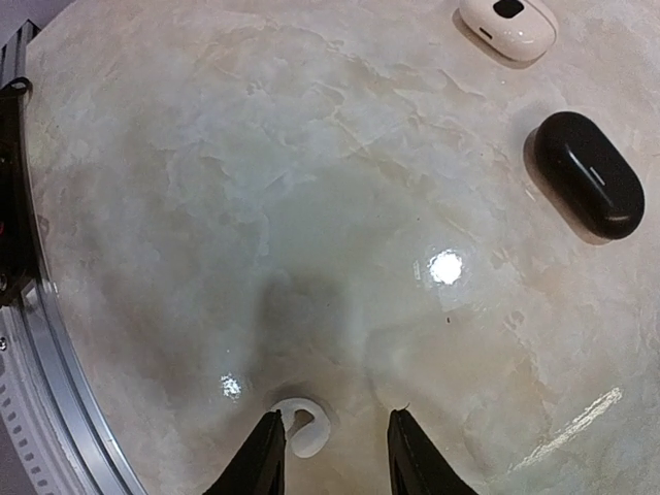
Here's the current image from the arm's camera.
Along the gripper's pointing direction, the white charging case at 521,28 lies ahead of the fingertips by 10.6 cm.
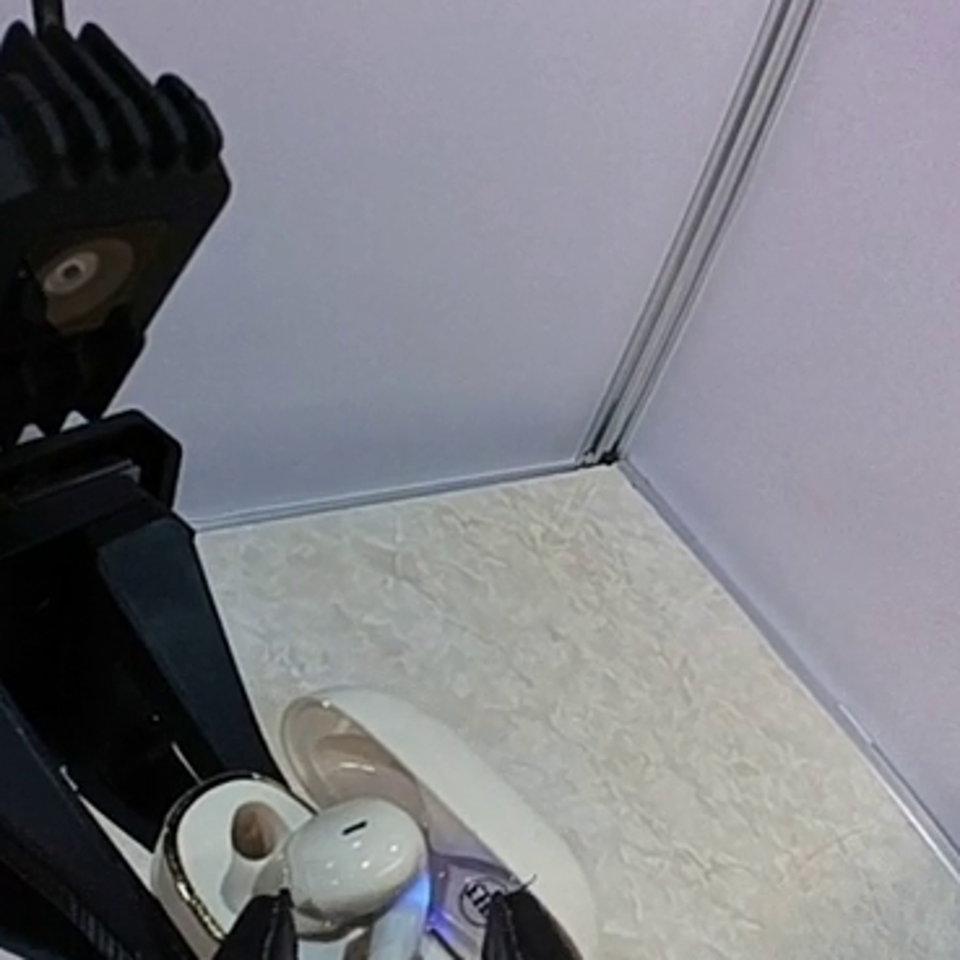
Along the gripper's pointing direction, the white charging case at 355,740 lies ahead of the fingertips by 2.4 cm.
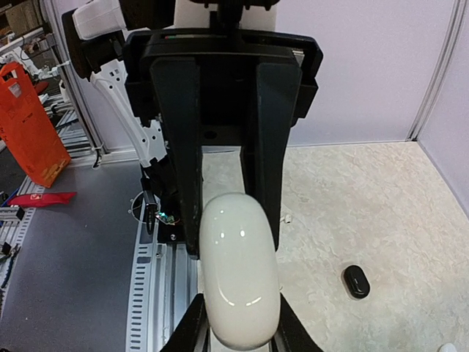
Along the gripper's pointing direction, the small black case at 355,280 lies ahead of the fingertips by 20.6 cm.
